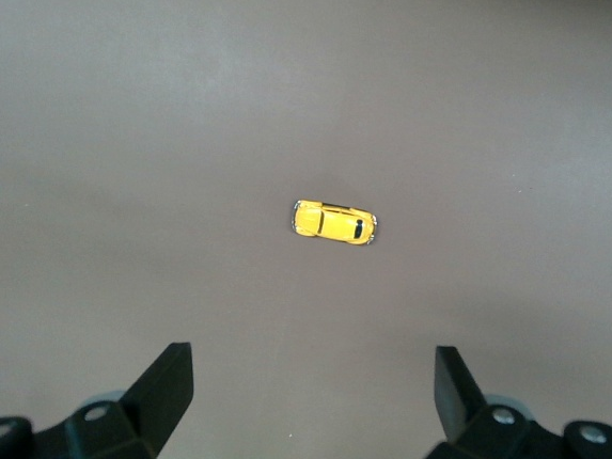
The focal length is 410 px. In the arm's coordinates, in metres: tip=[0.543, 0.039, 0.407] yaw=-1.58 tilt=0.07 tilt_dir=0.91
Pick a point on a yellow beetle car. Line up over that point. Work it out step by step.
Yellow beetle car: at (347, 224)
Going straight down, the gripper lands at: (350, 229)
Offset right in the image ≈ -0.003 m
Offset up in the image ≈ 0.007 m
Image right, in the arm's axes = (cos(yaw), sin(yaw)) = (cos(-1.58), sin(-1.58)) = (-0.009, -1.000)
Image up, in the arm's axes = (-sin(yaw), cos(yaw)) = (1.000, -0.009)
Move = offset right * image right + offset up * image up = -0.003 * (-0.009, -1.000) + 0.007 * (1.000, -0.009) = (0.007, 0.003) m
New position = tip + move = (0.543, 0.039) + (0.007, 0.003) = (0.550, 0.042) m
Distance to move = sqrt(0.007^2 + 0.003^2) = 0.008 m
Lined up before the move (within 0.02 m)? 0.008 < 0.02, so yes
